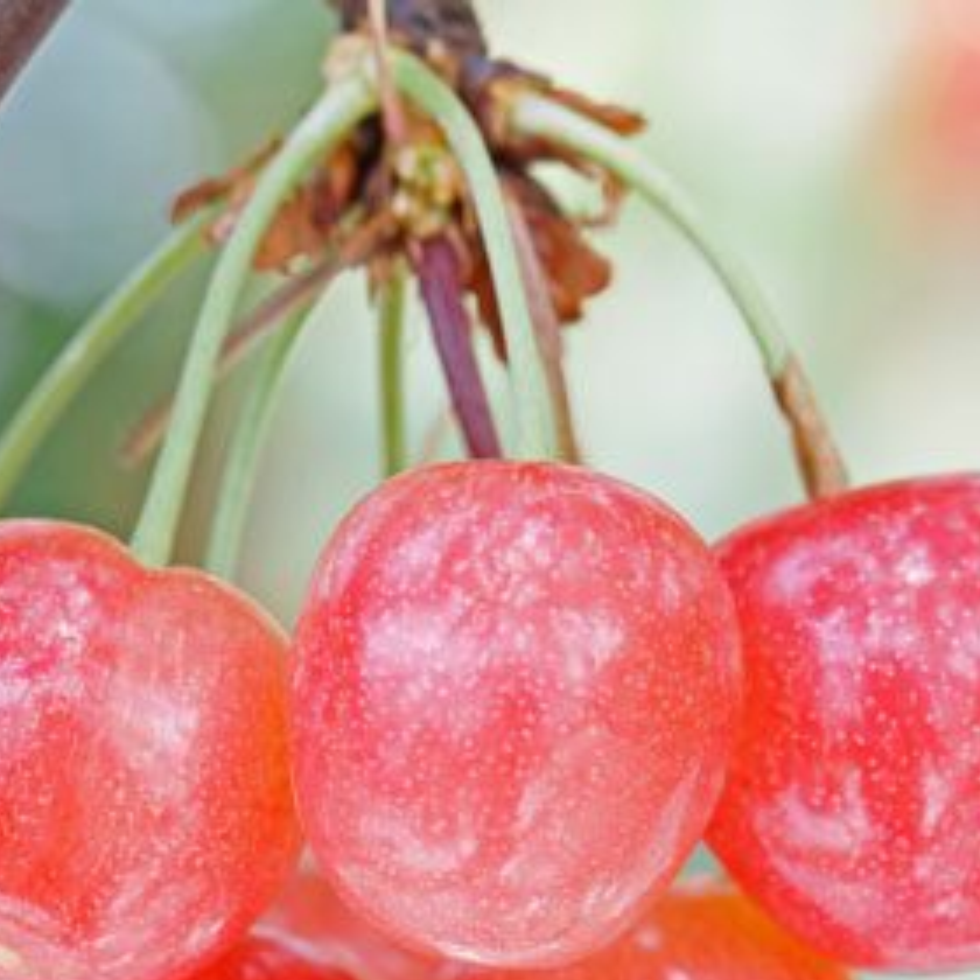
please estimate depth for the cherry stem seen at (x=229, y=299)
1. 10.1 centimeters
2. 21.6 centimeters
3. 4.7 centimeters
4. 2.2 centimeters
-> 2. 21.6 centimeters
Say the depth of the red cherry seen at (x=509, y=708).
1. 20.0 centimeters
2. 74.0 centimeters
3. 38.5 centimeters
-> 1. 20.0 centimeters
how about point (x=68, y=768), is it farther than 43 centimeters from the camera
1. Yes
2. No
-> 2. No
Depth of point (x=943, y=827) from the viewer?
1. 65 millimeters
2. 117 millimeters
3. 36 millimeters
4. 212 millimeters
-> 4. 212 millimeters
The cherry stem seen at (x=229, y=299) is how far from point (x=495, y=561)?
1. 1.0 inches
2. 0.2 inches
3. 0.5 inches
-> 1. 1.0 inches
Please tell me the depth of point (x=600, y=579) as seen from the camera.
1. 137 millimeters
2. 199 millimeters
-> 2. 199 millimeters
